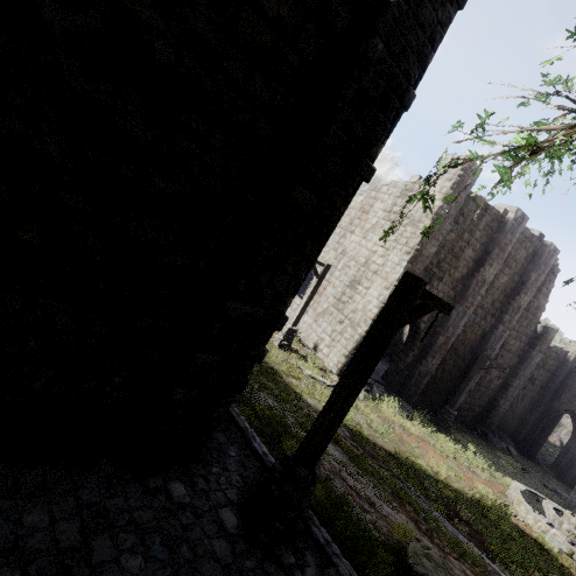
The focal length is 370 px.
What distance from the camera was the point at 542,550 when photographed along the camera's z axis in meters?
12.9

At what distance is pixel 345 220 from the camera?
23615 millimetres

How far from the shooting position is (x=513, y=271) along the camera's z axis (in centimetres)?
2217

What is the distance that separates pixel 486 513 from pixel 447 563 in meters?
4.79

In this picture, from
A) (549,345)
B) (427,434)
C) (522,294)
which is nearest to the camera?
(427,434)

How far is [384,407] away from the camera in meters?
17.4

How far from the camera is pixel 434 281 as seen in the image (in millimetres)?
19863

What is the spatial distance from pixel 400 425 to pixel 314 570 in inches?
464

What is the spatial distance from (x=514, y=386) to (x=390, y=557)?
22.3 metres

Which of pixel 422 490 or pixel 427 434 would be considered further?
pixel 427 434

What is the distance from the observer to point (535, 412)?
28830 mm

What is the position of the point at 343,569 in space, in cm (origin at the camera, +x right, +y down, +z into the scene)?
(90, 457, 645)

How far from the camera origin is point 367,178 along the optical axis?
20.3 ft

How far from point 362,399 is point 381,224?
9449 millimetres

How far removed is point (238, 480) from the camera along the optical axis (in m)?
7.14

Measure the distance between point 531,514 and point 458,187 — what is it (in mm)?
13445

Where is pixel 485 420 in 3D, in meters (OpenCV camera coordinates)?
(13.61, 9.02, 26.56)

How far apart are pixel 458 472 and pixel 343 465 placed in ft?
21.7

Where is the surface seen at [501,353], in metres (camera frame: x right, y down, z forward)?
(14.00, 4.23, 24.92)

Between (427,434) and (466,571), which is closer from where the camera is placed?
(466,571)

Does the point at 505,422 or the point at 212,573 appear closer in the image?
the point at 212,573

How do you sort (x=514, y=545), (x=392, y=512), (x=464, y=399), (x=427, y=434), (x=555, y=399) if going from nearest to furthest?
(x=392, y=512), (x=514, y=545), (x=427, y=434), (x=464, y=399), (x=555, y=399)

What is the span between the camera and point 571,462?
93.4ft
